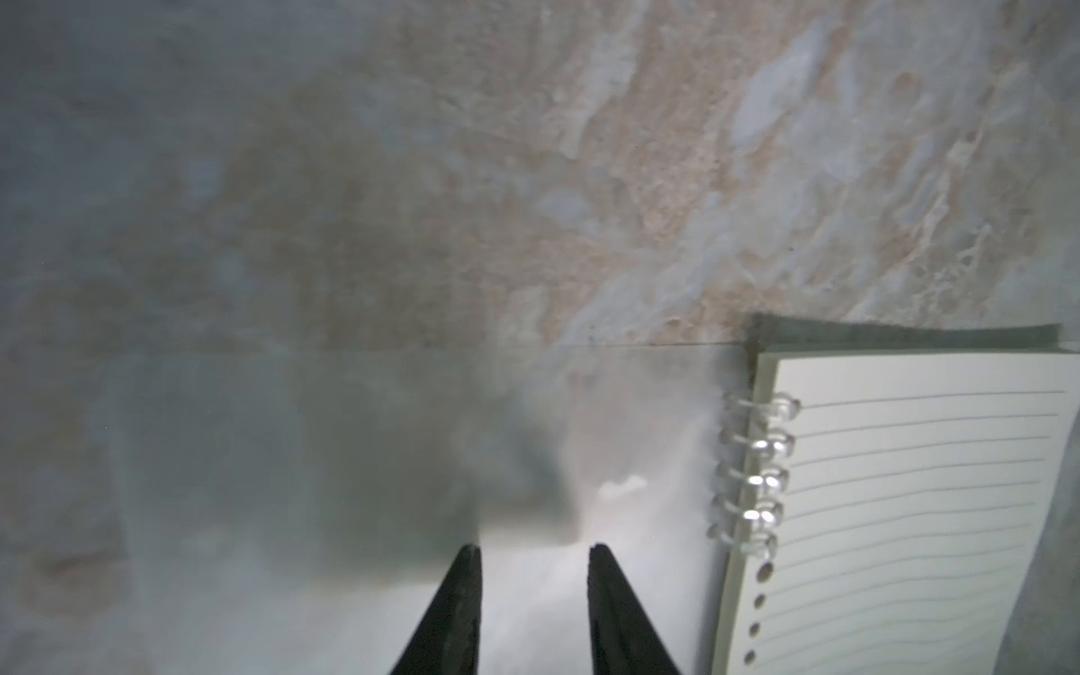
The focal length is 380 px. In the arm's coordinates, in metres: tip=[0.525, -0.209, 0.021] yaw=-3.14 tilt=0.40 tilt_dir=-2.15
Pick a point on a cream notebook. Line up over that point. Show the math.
Cream notebook: at (898, 476)
Going straight down, the gripper lands at: (525, 530)
Error right in the image ≈ 0.130 m
Error up in the image ≈ 0.003 m
Image right, in the arm's axes = (cos(yaw), sin(yaw)) = (cos(-3.14), sin(-3.14)) = (-1.000, -0.002)
Image up, in the arm's axes = (-sin(yaw), cos(yaw)) = (0.002, -1.000)
Move = error right * image right + error up * image up = 0.130 * (-1.000, -0.002) + 0.003 * (0.002, -1.000) = (-0.130, -0.003) m
Target = tip + move = (0.525, -0.209) + (-0.130, -0.003) = (0.395, -0.212) m
Distance to move = sqrt((-0.130)^2 + (-0.003)^2) = 0.130 m
Already lined up (within 0.02 m)? 0.130 >= 0.02, so no
